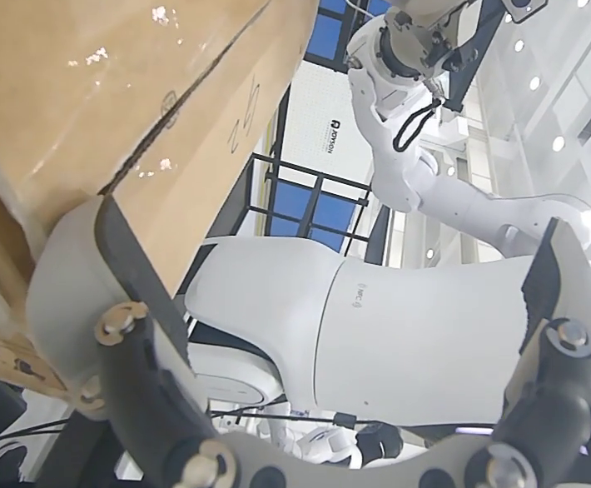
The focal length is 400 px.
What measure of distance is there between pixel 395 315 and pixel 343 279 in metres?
0.087

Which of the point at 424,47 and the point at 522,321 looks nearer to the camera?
the point at 424,47

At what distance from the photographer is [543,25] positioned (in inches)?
211.29

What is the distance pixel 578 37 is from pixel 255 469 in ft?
22.294

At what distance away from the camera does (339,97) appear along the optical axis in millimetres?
3343

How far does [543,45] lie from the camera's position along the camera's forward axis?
5.374m

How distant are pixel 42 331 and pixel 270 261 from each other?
0.484 m

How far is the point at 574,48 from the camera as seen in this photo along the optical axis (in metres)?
4.788

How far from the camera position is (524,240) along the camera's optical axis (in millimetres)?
608

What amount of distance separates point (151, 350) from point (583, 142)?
6.297 metres

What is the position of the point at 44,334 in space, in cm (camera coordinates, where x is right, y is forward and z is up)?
(-5.2, 9.1, -1.9)

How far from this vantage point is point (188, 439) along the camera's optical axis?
0.236 feet

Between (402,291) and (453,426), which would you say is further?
(402,291)

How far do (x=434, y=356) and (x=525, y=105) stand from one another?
6723 millimetres

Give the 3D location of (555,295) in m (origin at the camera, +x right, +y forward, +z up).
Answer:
(0.062, 0.089, -0.013)

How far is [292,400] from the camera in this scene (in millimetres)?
554

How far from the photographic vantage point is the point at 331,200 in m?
4.213

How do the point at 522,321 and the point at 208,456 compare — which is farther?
the point at 522,321

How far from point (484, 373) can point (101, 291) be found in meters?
0.451

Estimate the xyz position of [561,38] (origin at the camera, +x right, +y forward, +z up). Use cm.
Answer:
(388.7, 505.8, 300.9)

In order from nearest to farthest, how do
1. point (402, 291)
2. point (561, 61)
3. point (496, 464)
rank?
point (496, 464) → point (402, 291) → point (561, 61)

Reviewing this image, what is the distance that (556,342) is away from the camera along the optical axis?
75 millimetres

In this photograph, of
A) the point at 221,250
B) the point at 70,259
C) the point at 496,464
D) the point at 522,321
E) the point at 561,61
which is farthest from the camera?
the point at 561,61
